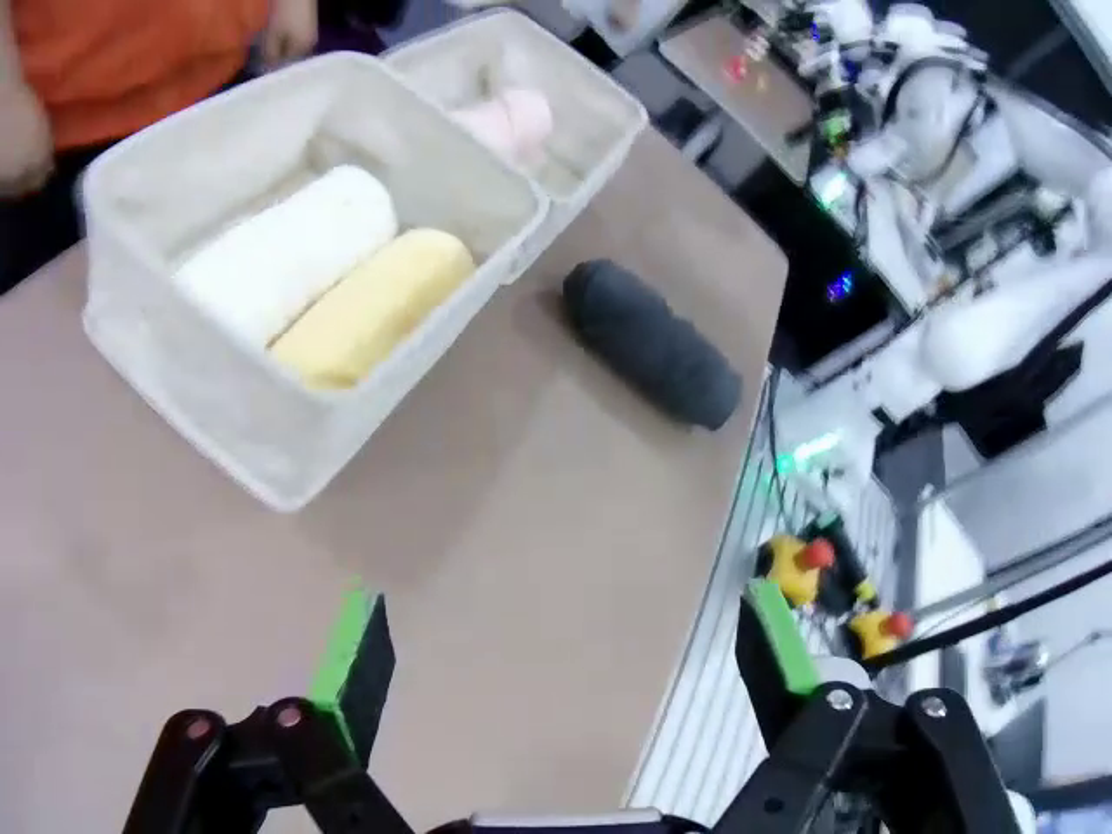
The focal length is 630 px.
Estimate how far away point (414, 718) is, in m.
0.371
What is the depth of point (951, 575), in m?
1.141
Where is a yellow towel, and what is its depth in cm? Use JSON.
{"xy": [350, 330], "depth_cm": 39.1}
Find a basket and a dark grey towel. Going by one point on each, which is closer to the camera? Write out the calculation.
Basket: at (214, 164), depth ≈ 38.2 cm
Dark grey towel: at (654, 348), depth ≈ 58.9 cm
Comparison: 38.2 < 58.9
Closer to the camera: basket
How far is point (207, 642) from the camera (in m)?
0.321
